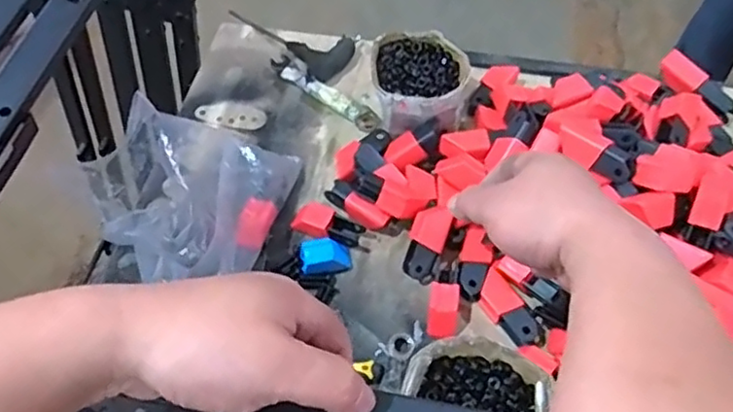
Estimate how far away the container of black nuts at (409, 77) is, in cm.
81.9
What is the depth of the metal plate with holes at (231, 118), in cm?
85.8
